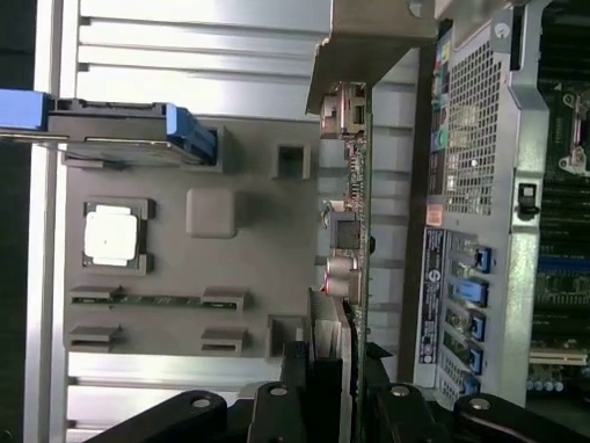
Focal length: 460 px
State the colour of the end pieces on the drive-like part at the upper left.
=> The end pieces are blue.
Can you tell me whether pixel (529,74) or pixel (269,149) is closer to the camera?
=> Pixel (529,74)
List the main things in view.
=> Robot gripper, circuit board card, grey parts tray, processor chip, memory stick, drive with blue ends, computer case
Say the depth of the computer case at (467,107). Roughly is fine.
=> 0.31 m
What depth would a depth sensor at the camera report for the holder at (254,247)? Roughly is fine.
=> 0.41 m
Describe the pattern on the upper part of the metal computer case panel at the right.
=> It has a grid of many small ventilation holes.
